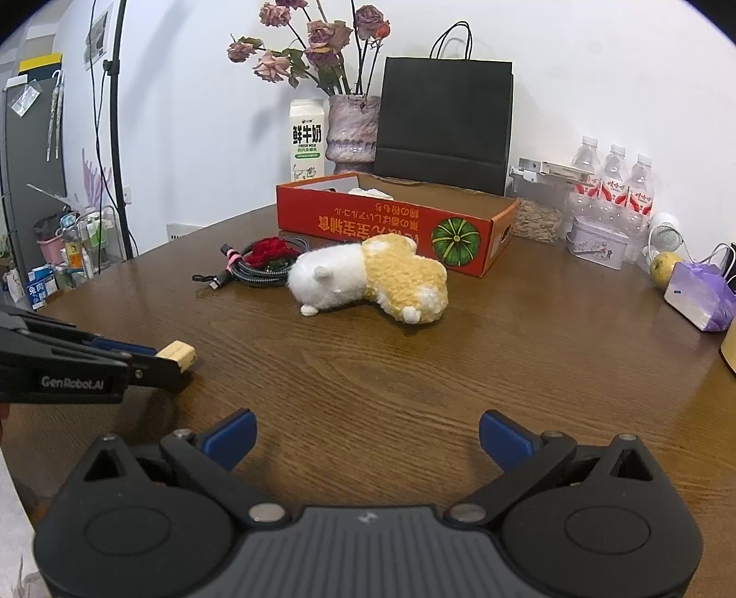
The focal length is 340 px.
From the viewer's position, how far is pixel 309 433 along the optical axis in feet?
0.600

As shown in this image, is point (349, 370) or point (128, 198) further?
point (128, 198)

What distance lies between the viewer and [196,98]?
824 mm

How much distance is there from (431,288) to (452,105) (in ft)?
1.479

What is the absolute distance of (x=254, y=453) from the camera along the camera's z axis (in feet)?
0.550

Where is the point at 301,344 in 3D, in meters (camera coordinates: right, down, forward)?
(-0.051, 0.009, 0.254)

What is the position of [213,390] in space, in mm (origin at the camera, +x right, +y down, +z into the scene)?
(-102, 38, 205)

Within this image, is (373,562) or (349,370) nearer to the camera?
(373,562)

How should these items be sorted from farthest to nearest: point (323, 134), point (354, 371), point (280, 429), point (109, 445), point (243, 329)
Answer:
point (323, 134)
point (243, 329)
point (354, 371)
point (280, 429)
point (109, 445)

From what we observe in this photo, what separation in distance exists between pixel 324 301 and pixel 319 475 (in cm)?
15.5

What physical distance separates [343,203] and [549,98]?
487 mm

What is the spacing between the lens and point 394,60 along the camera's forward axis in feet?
1.617

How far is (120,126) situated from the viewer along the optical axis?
104.6cm

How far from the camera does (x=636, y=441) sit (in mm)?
72

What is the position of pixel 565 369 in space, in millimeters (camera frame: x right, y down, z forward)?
(155, 29, 239)

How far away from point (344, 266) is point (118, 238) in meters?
1.774

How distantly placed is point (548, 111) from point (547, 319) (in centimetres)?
49.7

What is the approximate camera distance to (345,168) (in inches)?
25.29

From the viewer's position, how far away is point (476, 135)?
0.499 m

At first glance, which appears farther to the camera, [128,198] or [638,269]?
[128,198]

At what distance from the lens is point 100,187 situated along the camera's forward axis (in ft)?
4.285

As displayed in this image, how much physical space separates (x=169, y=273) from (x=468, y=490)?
1.293 ft

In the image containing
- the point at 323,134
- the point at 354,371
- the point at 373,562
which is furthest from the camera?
the point at 323,134
